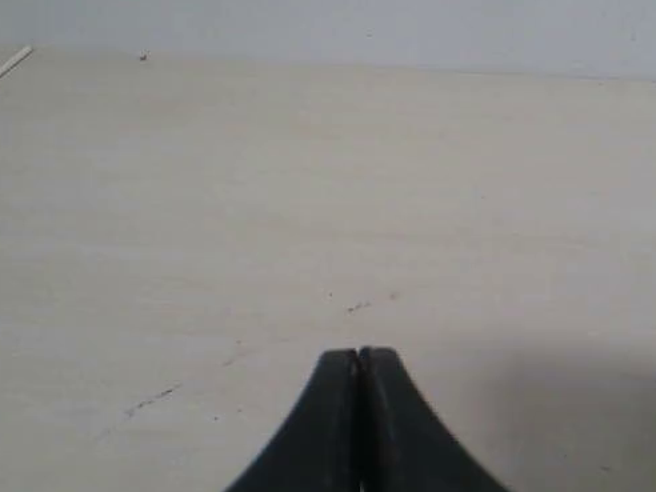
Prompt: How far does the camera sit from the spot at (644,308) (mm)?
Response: about 384 mm

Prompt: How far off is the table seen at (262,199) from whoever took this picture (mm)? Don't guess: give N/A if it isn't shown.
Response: about 473 mm

